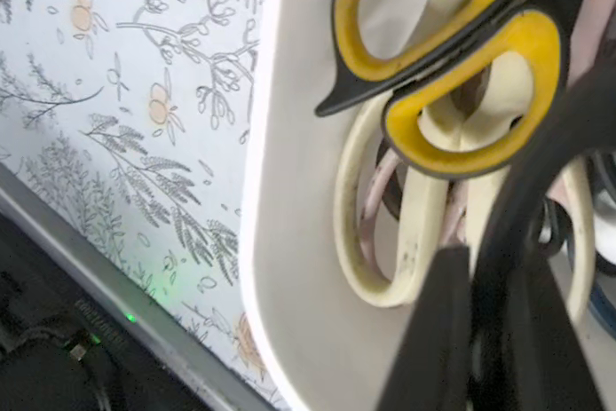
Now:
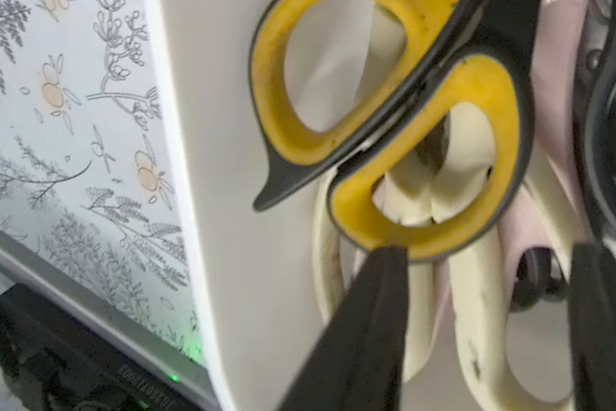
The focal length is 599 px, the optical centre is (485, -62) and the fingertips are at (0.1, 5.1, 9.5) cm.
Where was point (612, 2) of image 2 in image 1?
out of view
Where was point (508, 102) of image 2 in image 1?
[552, 55]
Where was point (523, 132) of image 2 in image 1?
[558, 86]
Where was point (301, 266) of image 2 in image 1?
[326, 186]
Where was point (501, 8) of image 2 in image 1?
out of view
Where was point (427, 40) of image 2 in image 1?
out of view
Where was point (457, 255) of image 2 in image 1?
[476, 179]
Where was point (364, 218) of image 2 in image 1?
[409, 135]
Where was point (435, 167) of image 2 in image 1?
[468, 111]
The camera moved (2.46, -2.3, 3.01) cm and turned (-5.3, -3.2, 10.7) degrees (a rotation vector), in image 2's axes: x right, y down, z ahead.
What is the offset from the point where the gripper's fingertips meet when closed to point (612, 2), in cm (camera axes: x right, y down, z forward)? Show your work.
Same point in image 1: out of view, so can't triangulate
Depth by eye ≈ 13.3 cm
Right of the camera = (x - centre x) * depth / focal length = (612 - 485) * 13.3 / 599 = 2.8 cm
Down from the camera = (y - centre y) * depth / focal length = (2 - (-62)) * 13.3 / 599 = 1.4 cm
From the fingertips = (right, down, depth) - fingertips = (2.8, 1.4, 13.3) - (0.1, 5.1, 9.5) = (2.7, -3.7, 3.8) cm
Between the fingers? no
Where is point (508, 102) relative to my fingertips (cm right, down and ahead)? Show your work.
Same point in image 1: (552, 55)
Lens distortion: small
Corrected for the turn = (552, 55) rotated by (5.3, 3.2, -10.7) degrees = (600, -18)
Disparity in y = -18 - 102 = -120 px
Pixels from centre = -18 - (-62) = 44 px
Depth = (focal length * move down - pixels from centre * move ahead) / disparity = (599 * (-2.3) - 44 * 3.01) / (-120) = (-1377.7 - 132.44) / (-120) = -1510.14 / (-120) = 12.6 cm
Right of the camera ≈ 0.5 cm
Down from the camera ≈ 3.2 cm
From the fingertips = (right, down, depth) - fingertips = (0.5, 3.2, 12.6) - (0.1, 5.1, 9.5) = (0.4, -1.9, 3.1) cm
Between the fingers? no
